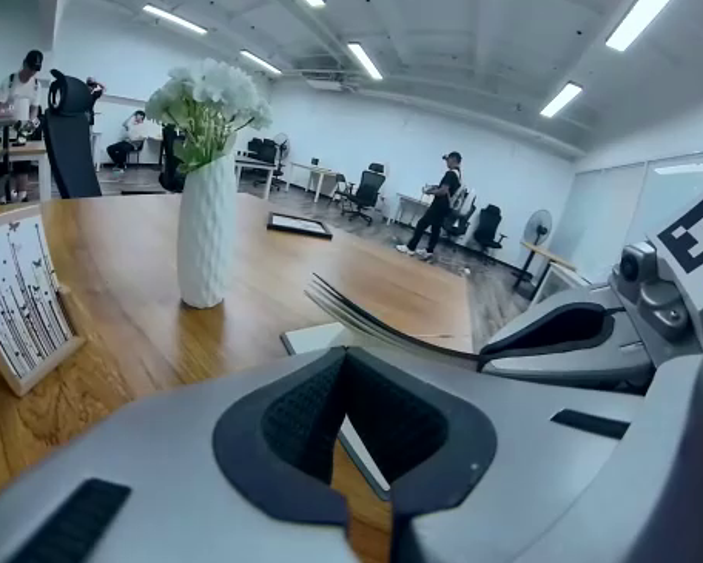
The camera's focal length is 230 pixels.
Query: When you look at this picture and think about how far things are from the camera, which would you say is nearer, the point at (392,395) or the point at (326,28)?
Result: the point at (392,395)
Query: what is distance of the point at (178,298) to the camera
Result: about 0.29 m
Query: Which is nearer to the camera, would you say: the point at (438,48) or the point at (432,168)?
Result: the point at (438,48)
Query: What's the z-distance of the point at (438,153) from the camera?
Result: about 4.47 m
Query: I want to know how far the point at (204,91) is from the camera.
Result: about 0.15 m
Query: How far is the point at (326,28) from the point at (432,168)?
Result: about 3.57 m
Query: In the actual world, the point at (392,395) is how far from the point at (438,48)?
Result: about 5.20 m
